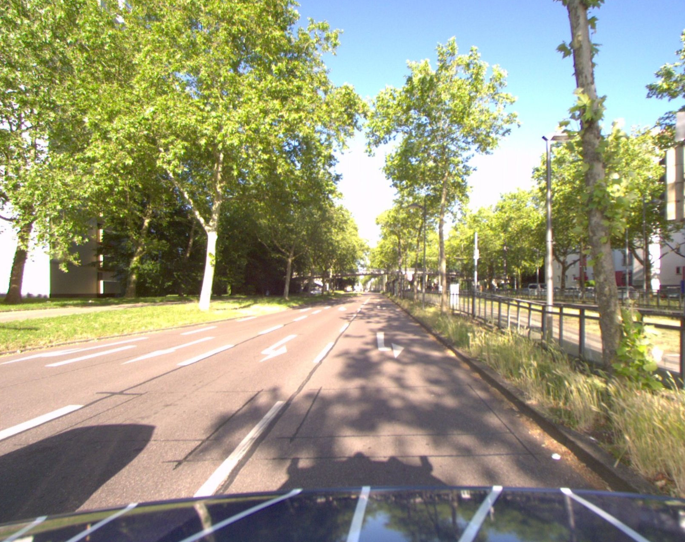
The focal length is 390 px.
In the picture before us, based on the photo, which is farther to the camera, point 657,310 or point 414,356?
point 657,310

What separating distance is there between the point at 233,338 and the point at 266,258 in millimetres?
46630

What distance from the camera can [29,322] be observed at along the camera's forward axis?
14840mm

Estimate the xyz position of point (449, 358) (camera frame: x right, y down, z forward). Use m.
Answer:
(2.44, 1.99, 8.60)

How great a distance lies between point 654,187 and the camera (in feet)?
98.5

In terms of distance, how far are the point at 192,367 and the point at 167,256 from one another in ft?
113

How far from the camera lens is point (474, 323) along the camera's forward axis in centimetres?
1255

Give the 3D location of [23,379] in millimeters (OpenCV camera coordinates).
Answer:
(-6594, 2251, 8382)

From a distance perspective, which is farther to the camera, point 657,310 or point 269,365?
point 657,310

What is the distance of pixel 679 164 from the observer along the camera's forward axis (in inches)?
216

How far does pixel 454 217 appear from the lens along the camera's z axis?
2944cm

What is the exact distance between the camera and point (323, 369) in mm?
8144

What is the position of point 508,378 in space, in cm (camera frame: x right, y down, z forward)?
(275, 177, 618)

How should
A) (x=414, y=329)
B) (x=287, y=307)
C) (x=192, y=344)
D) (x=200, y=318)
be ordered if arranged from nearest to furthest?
(x=192, y=344) → (x=414, y=329) → (x=200, y=318) → (x=287, y=307)

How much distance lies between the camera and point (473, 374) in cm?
661

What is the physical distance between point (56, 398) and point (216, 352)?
14.9 feet

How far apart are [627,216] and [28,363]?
12.9 metres

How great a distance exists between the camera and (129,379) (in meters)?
8.08

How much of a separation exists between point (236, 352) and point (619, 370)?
9334 millimetres

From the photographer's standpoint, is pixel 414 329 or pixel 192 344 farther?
pixel 414 329

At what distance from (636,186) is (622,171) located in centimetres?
22

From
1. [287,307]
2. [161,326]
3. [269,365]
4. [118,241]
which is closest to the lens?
[269,365]

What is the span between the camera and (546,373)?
247 inches
